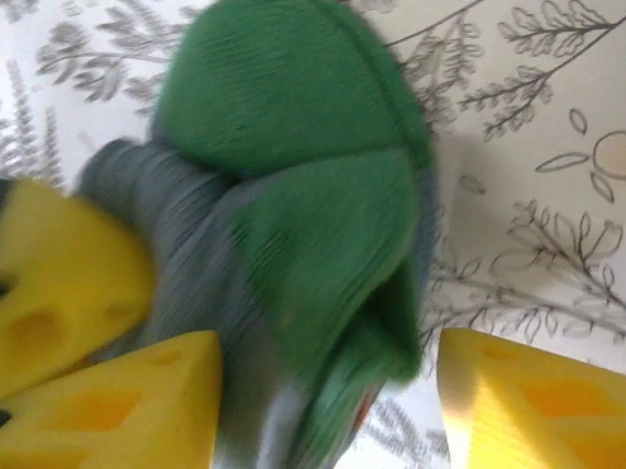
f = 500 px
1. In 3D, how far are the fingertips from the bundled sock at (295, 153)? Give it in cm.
4.2 cm
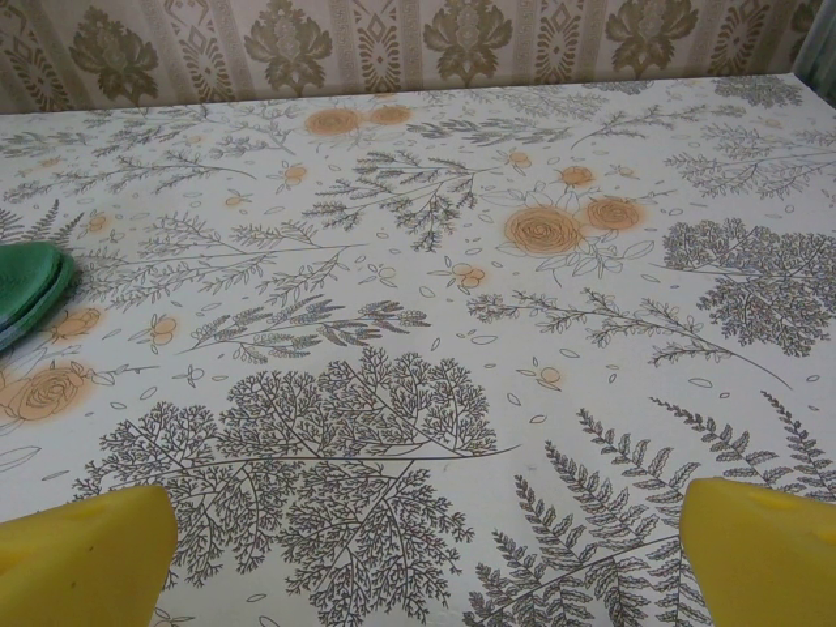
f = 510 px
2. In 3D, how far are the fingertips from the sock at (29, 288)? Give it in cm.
24.0 cm
